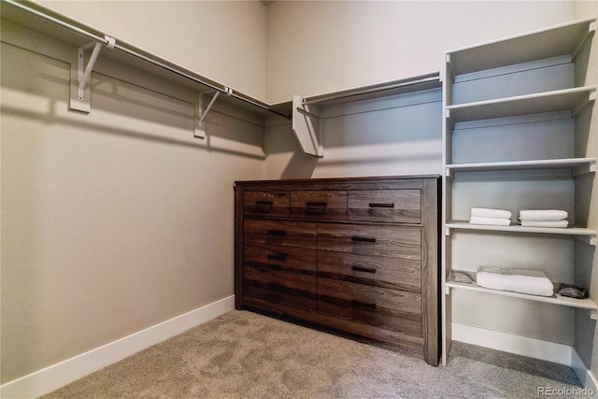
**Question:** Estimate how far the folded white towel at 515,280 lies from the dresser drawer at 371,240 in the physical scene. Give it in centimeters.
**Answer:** 76.3 cm.

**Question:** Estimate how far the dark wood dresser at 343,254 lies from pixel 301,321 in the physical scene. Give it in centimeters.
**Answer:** 61.1 cm.

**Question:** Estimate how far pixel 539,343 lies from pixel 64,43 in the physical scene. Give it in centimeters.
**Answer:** 308.6 cm.

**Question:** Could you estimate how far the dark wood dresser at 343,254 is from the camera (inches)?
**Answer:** 82.8 in.

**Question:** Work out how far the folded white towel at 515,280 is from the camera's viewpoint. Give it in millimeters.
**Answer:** 1699 mm.

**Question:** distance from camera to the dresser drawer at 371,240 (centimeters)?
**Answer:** 200.5 cm.

